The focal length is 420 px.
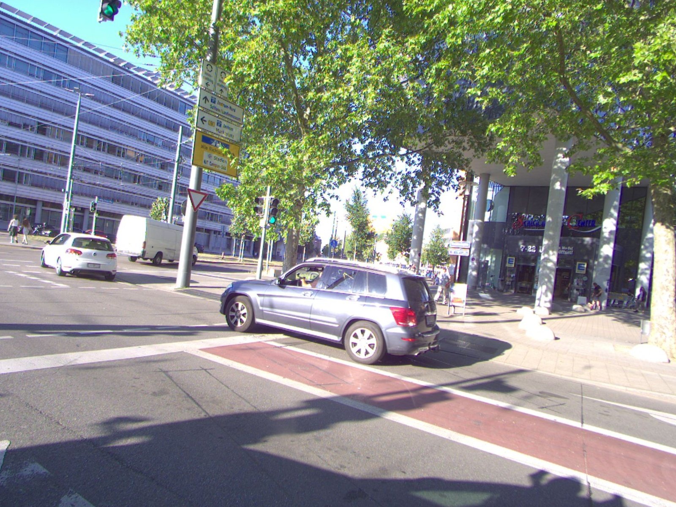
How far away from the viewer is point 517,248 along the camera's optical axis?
35378 millimetres

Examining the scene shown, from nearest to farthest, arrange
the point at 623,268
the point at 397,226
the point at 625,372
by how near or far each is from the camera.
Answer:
the point at 625,372 < the point at 623,268 < the point at 397,226

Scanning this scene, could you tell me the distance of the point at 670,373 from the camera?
9.06 meters

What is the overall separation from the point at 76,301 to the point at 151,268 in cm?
1423

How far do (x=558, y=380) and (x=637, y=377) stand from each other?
6.71 ft

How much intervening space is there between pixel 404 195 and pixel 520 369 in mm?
11717

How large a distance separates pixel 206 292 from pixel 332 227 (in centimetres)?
4043

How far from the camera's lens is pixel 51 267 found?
14155 millimetres

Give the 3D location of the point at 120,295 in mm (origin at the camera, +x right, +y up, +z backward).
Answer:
(-5846, -1096, -10930)

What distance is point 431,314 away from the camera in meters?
6.90

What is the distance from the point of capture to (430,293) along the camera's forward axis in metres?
6.95

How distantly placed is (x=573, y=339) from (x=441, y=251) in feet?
132

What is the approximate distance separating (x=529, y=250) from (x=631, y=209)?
27.6 ft

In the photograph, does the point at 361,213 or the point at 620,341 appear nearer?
the point at 620,341

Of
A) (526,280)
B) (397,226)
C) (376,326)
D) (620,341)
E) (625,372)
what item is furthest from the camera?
(397,226)

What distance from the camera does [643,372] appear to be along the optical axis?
883 centimetres

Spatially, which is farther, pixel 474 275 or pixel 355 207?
pixel 355 207

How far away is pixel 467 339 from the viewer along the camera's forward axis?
34.1 ft

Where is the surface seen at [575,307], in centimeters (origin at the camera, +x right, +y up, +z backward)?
(1422, -313, -2559)

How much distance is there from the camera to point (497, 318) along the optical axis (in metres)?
17.7

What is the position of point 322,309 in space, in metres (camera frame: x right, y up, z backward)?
(-0.28, -0.96, -7.35)

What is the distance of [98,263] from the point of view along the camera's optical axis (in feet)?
44.2

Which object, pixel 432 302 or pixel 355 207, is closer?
pixel 432 302
